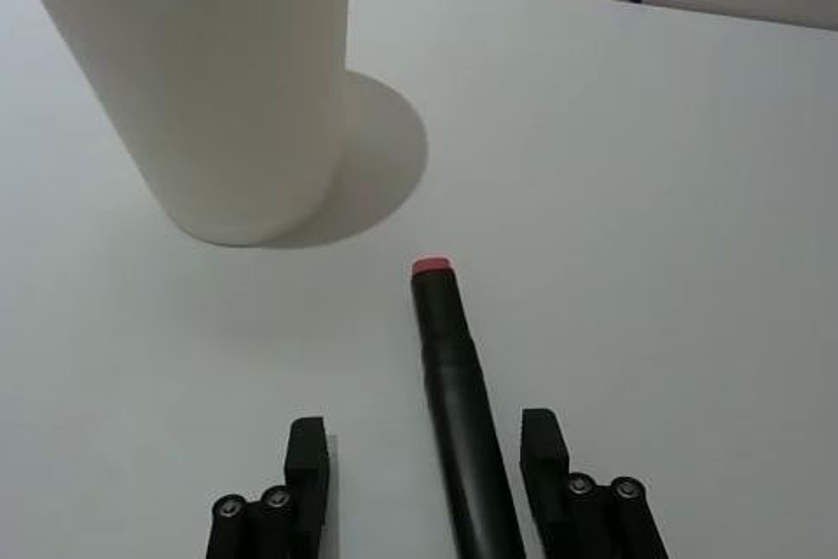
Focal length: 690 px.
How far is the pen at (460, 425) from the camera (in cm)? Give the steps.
True size ≈ 1.6 cm
Edge pixels: (435, 432), (493, 418)
Size in pixels = √((493 - 435)² + (432 - 418)²) = 60 px
Distance = focal length × true size / size in pixels = 690 × 1.6 / 60 = 18.4 cm
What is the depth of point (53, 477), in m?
0.191
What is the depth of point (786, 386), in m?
0.211
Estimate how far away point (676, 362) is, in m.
0.213
